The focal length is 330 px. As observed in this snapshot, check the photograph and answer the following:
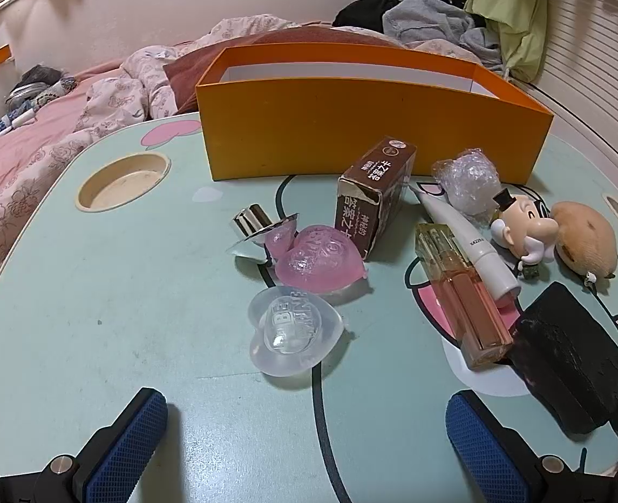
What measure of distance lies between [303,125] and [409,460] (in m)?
0.181

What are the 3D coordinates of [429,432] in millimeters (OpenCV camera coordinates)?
(44, 63, 100)

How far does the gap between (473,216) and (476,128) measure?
2.83 inches

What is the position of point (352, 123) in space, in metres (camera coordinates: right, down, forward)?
(0.027, -0.079, 0.192)

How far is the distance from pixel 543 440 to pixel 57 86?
162.7 centimetres

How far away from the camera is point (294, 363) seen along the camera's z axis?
11.3cm

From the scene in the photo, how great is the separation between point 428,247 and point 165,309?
0.127 metres

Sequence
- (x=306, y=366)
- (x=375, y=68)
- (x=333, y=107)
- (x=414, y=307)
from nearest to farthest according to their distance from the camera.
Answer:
(x=306, y=366)
(x=414, y=307)
(x=333, y=107)
(x=375, y=68)

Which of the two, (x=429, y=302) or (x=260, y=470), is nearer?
(x=260, y=470)

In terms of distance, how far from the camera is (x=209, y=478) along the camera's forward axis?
0.088 metres

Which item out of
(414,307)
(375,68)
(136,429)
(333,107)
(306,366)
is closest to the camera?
(136,429)

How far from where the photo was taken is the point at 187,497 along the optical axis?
83mm

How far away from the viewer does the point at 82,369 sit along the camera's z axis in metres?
0.115

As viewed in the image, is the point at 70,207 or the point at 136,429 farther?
the point at 70,207

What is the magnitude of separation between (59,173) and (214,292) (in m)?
0.351

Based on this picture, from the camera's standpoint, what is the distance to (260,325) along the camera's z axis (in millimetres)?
124

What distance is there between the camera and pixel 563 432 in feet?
0.302

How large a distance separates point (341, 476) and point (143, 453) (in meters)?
0.065

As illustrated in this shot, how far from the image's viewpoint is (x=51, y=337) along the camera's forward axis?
0.126 meters

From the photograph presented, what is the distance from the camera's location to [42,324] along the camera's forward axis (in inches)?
5.14

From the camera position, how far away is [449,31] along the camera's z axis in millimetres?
877

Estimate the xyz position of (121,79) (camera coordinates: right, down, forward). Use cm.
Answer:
(-39.7, -39.1, 56.6)

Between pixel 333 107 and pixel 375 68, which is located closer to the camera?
pixel 333 107
